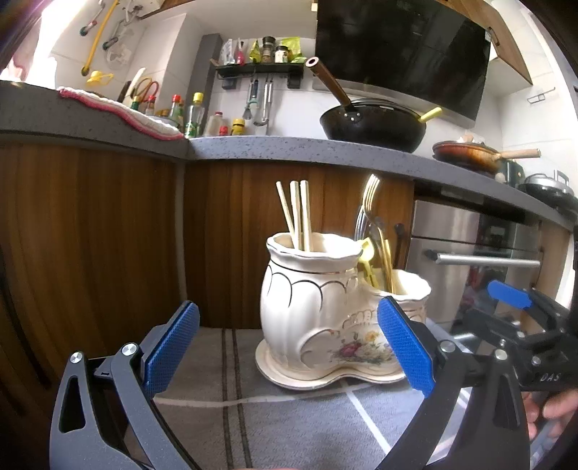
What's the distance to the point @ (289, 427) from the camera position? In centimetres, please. 14.9 cm
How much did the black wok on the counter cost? Can't tell from the photo.
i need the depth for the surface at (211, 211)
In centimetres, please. 42.3 cm
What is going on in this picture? A gripper with blue-tipped fingers is reaching toward a white ceramic utensil holder in a kitchen, with pans and bottles on the counter behind it.
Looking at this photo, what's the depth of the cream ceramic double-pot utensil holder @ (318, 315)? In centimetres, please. 16.6 cm
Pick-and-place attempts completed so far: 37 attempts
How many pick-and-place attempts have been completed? 37 attempts
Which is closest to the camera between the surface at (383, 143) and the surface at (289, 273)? The surface at (289, 273)
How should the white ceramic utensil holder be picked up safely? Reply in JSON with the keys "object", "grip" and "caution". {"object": "white ceramic utensil holder", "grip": "take out the utensils first, then hold the body firmly but gently and keep it upright", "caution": "ceramic can chip or crack, so avoid squeezing hard or knocking it"}
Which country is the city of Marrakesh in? Marrakesh is in Morocco.
